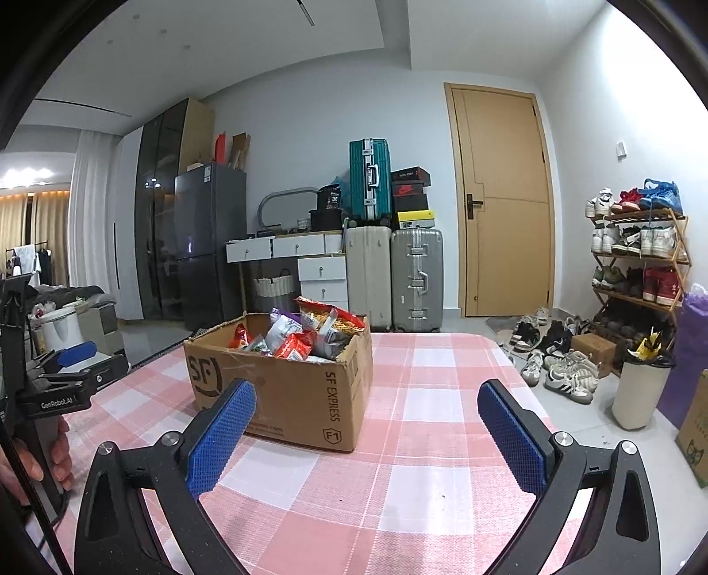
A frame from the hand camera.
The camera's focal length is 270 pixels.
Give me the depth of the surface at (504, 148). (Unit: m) 2.358
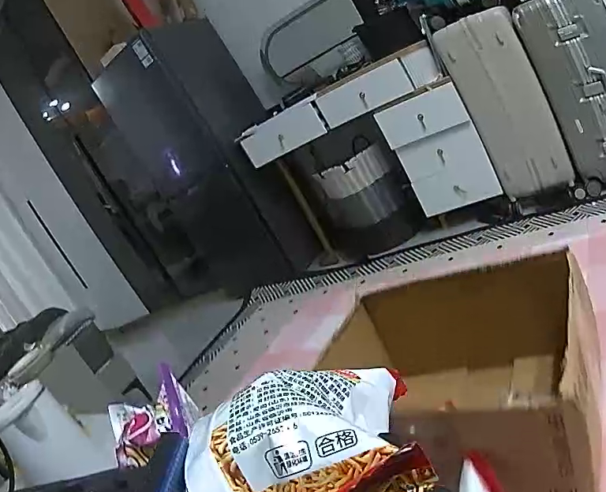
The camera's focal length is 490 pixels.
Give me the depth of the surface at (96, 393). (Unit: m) 1.601
